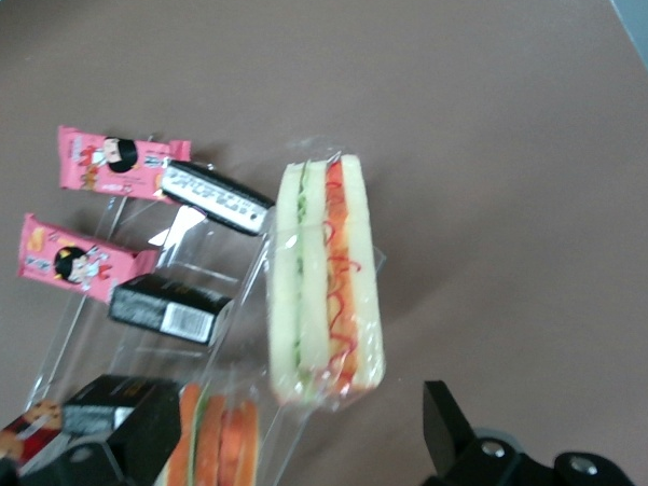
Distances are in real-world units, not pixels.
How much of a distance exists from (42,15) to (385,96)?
0.35 m

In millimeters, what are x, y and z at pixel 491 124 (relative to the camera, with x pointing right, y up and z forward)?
(167, 119, 411)

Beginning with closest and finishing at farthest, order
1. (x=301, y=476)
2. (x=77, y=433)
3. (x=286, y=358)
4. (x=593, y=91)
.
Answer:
(x=286, y=358) < (x=77, y=433) < (x=593, y=91) < (x=301, y=476)

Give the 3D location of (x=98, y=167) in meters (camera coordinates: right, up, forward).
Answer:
(-0.193, 0.065, 0.357)

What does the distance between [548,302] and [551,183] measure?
0.12 metres

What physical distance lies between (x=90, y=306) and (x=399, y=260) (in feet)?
1.07

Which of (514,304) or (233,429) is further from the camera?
(514,304)

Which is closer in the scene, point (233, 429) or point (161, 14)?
point (233, 429)

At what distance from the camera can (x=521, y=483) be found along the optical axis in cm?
8.9

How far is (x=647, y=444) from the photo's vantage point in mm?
436

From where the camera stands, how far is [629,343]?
42.7cm

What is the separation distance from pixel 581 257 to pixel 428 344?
0.18 meters

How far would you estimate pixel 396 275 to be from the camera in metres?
0.43

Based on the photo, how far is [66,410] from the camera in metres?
0.30

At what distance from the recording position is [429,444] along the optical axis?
130 mm

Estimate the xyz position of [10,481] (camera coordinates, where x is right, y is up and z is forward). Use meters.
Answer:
(-0.070, -0.053, 0.094)

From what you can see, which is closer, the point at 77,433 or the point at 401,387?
the point at 77,433

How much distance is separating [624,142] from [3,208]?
63.7cm

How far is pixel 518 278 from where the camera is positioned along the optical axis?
42.4 cm

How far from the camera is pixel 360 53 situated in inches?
16.06

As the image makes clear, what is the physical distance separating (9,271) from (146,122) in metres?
0.21

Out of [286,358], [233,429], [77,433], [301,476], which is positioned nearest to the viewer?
[286,358]

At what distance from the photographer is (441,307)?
42.8 centimetres
